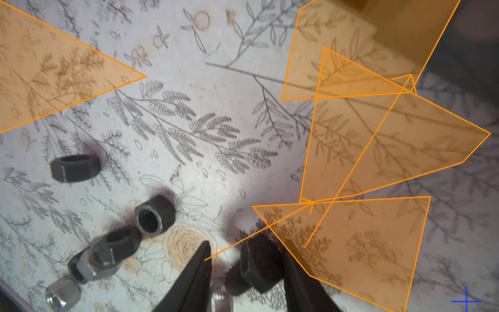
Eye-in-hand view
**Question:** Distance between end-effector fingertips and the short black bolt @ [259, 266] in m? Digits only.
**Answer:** 0.010

